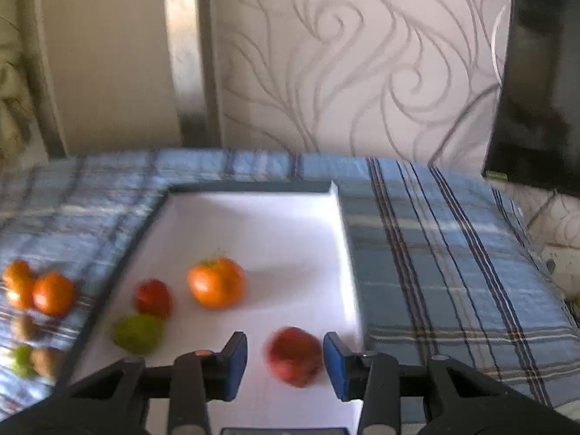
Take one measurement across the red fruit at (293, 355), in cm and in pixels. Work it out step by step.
True size ≈ 3.1 cm
Edge pixels: (283, 382), (304, 330)
Apparent size = sqrt((304 - 283)^2 + (382 - 330)^2) = 56 px
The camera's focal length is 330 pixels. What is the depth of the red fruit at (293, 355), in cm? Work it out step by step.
Depth = focal length * true size / apparent size = 330 * 3.1 / 56 = 18.3 cm
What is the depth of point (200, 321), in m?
0.224
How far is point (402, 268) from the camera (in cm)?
26.9
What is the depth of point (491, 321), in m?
0.220
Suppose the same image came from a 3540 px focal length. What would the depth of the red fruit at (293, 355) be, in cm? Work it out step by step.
Depth = focal length * true size / apparent size = 3540 * 3.1 / 56 = 196.0 cm
